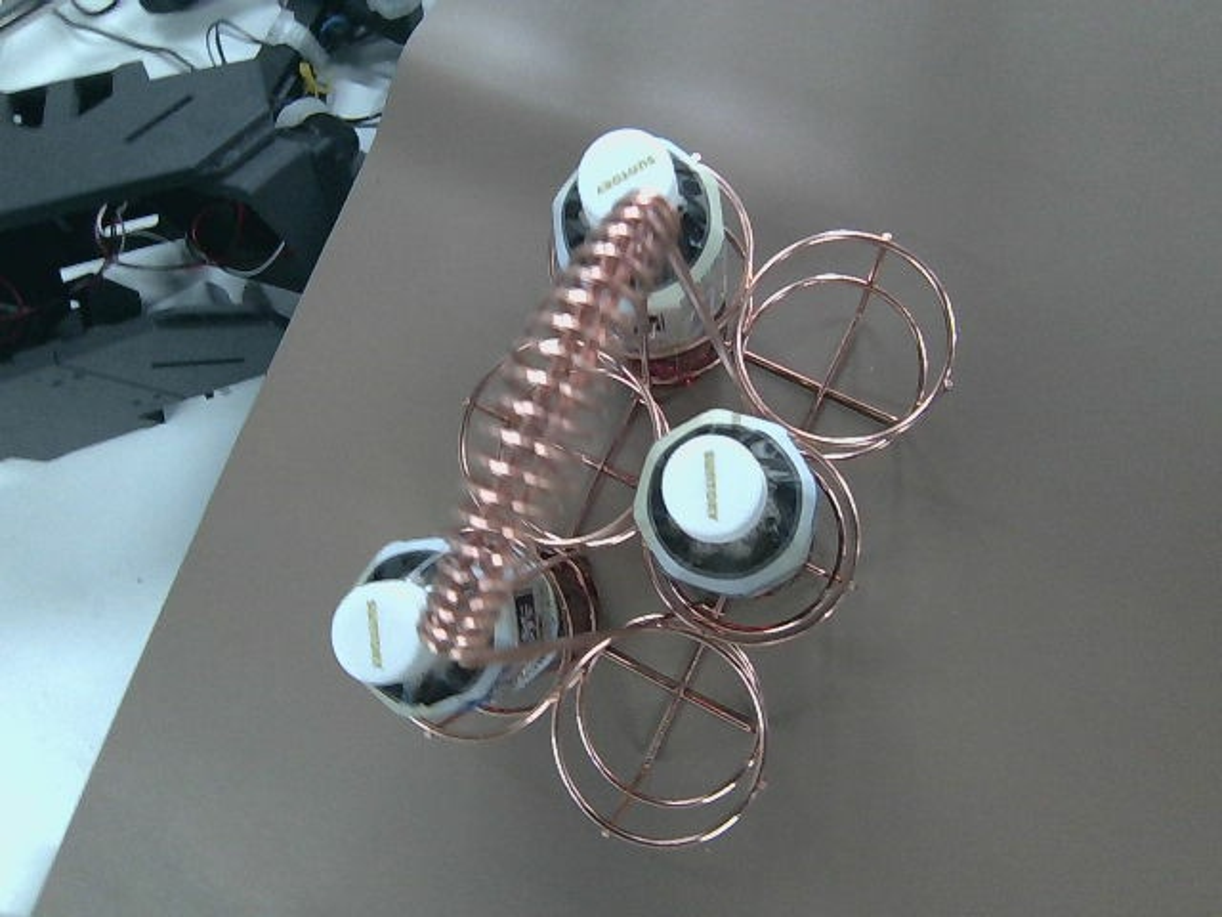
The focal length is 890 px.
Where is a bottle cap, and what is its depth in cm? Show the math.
Location: (715, 486)
Edges: (675, 450), (752, 527)
Size in the image = √((752 - 675)² + (527 - 450)²) = 109 px
Actual size ≈ 3.2 cm
Distance = focal length · actual size / size in the image = 890 · 3.2 / 109 = 26.1 cm
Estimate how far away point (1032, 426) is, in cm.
44.8
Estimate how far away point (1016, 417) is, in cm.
44.9
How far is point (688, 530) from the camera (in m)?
0.255
